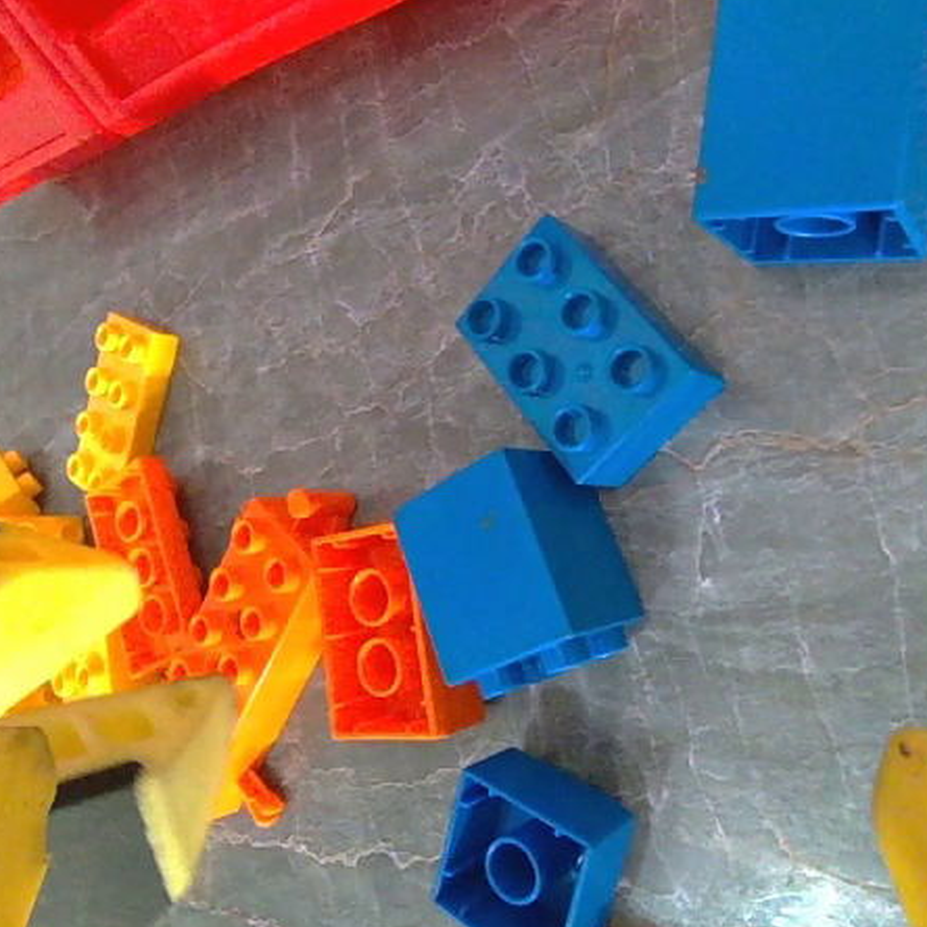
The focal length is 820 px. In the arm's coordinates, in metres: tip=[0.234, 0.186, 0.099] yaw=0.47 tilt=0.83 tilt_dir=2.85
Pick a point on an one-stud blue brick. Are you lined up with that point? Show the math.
One-stud blue brick: at (531, 865)
Where the gripper would land if lowered straight down: (736, 667)
Offset right in the picture ≈ -0.038 m
Offset up in the picture ≈ -0.042 m
Picture right, in the arm's axes = (cos(yaw), sin(yaw)) = (cos(0.47), sin(0.47)) = (0.892, 0.453)
Picture up, in the arm's axes = (-sin(yaw), cos(yaw)) = (-0.453, 0.892)
Move = offset right · picture right + offset up · picture up = -0.038 · (0.892, 0.453) + (-0.042) · (-0.453, 0.892) = (-0.015, -0.055) m
Goal = tip + move = (0.234, 0.186) + (-0.015, -0.055) = (0.219, 0.131) m
Length of the move = √((-0.015)² + (-0.055)²) = 0.057 m
Lined up (within 0.02 m)? 0.057 ≥ 0.02, so no
